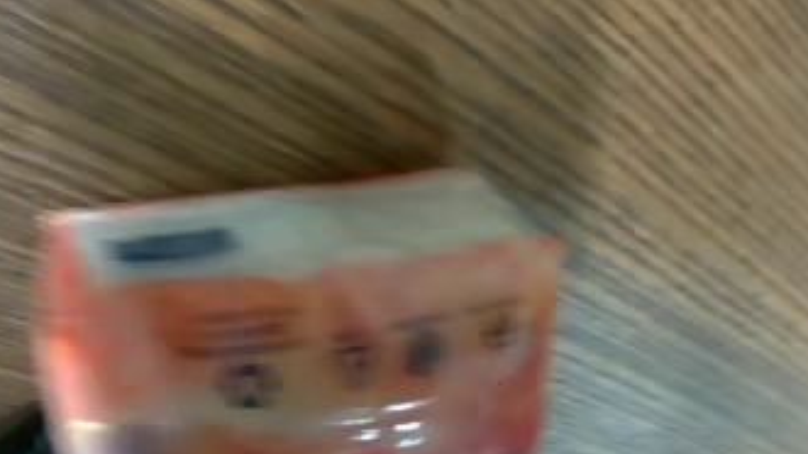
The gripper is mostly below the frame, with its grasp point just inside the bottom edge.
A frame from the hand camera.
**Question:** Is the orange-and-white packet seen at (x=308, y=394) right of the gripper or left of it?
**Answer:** Left

